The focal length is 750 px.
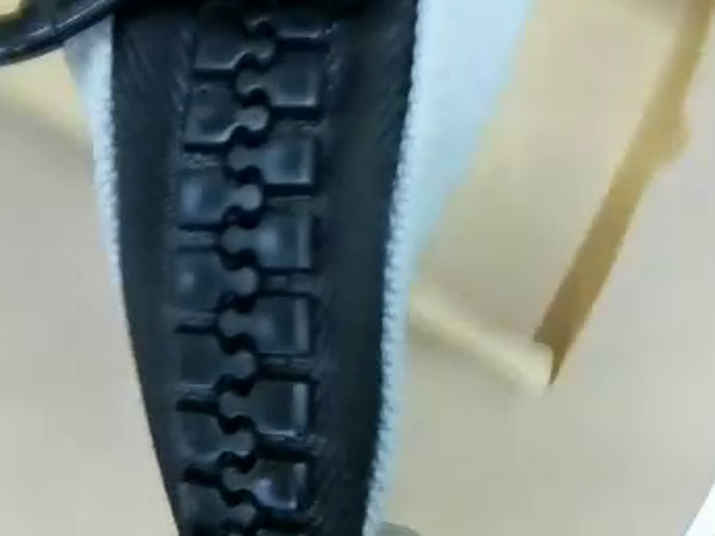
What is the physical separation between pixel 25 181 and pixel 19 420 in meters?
0.140

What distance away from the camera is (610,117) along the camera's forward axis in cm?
39.0

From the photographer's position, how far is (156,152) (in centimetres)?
7.3

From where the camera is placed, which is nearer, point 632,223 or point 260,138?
point 260,138

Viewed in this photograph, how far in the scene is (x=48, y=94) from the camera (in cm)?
40.1

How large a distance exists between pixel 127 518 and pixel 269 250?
374 mm

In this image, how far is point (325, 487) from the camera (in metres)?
0.076

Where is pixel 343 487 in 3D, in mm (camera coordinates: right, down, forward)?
(-1, 23, 78)

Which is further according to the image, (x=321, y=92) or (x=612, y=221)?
(x=612, y=221)

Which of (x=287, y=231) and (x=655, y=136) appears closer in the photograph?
(x=287, y=231)

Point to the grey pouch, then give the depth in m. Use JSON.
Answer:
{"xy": [256, 273], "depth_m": 0.072}

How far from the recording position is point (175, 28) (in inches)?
2.83

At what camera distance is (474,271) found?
39.1 cm

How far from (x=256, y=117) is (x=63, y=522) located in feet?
1.303

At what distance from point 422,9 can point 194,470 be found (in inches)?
2.13

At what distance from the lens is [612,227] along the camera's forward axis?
0.380 meters

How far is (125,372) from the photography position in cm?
39.8

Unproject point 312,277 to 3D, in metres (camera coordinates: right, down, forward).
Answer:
(-0.004, 0.001, 0.072)
